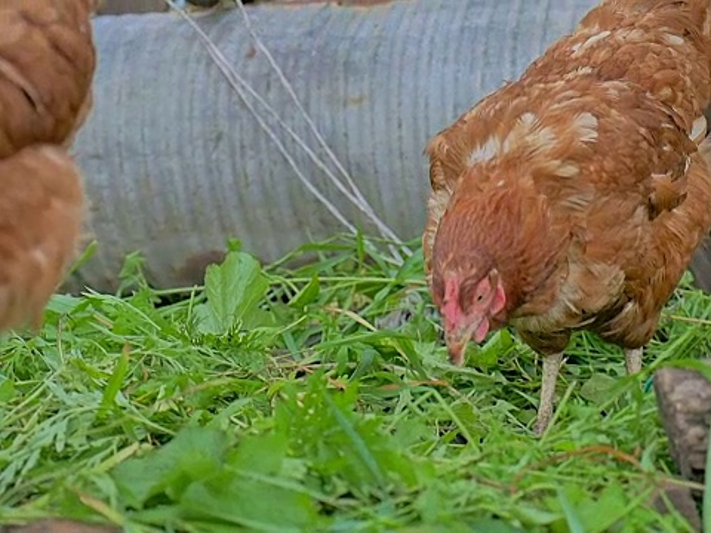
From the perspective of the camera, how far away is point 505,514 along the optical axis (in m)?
1.76

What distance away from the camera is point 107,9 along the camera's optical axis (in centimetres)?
430

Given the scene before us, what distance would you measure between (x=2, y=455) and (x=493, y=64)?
1949mm

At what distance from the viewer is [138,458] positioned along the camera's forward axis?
1.95 m

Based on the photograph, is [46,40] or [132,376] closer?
[46,40]

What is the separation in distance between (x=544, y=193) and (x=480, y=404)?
19.4 inches

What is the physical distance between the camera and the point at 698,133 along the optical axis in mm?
2822

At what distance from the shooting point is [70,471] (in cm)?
194

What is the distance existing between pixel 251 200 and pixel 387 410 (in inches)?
54.9

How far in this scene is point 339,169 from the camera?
3556 mm

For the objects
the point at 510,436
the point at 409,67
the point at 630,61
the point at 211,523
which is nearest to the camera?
the point at 211,523

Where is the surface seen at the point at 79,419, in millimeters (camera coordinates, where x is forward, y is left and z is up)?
(2176, 475, -263)

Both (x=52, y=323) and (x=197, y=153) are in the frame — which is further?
(x=197, y=153)

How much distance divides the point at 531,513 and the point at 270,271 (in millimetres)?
1955

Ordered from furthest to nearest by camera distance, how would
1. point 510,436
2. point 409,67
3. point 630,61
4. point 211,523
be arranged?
point 409,67 > point 630,61 > point 510,436 > point 211,523

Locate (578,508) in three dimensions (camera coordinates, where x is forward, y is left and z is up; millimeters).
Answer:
(1757, -309, -336)

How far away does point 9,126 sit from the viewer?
1791mm

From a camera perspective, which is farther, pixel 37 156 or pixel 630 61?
pixel 630 61

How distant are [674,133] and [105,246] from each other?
198cm

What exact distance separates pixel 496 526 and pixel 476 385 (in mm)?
932

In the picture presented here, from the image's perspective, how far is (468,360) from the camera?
2.77 meters

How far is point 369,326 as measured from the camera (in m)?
2.98

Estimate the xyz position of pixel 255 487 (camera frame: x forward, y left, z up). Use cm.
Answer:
(176, 14, -31)
